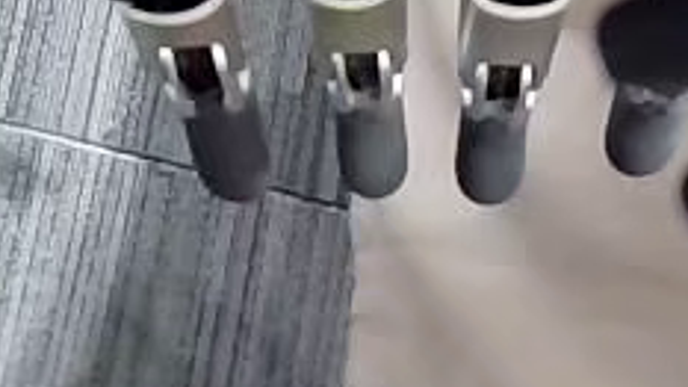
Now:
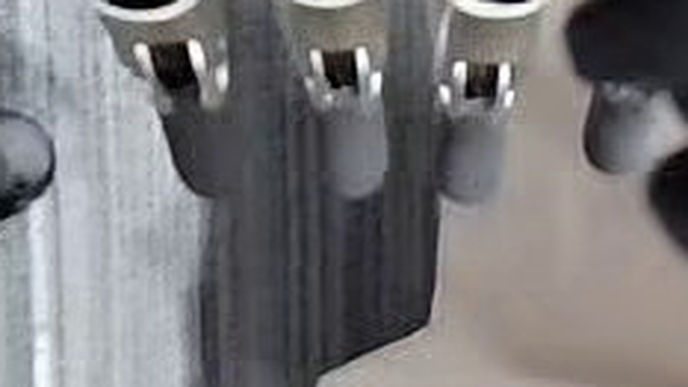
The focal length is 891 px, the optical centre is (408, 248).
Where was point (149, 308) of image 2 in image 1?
out of view
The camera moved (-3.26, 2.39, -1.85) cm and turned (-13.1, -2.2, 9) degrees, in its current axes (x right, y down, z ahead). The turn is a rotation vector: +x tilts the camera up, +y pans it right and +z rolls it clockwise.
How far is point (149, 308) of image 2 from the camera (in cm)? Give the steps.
Same point in image 1: out of view, so can't triangulate
Depth: about 60.1 cm
